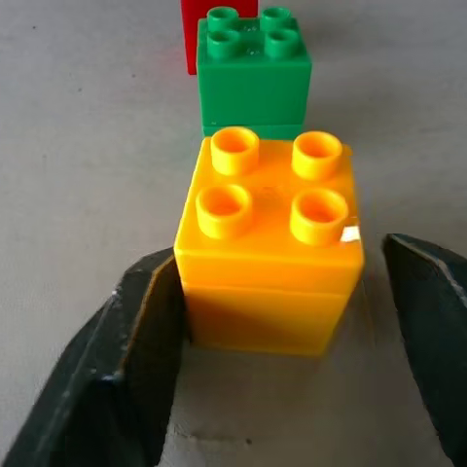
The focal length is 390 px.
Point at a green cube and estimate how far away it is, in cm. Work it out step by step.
Location: (255, 65)
Endpoints: (197, 67), (310, 67)
Size in pixels = 310 - 197 = 113 px
Physical size ≈ 3.0 cm
Distance from the camera = focal length · physical size / size in pixels = 390 · 3.0 / 113 = 10.4 cm
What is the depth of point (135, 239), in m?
0.11
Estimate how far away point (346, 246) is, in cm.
6.9
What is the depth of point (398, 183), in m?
0.12
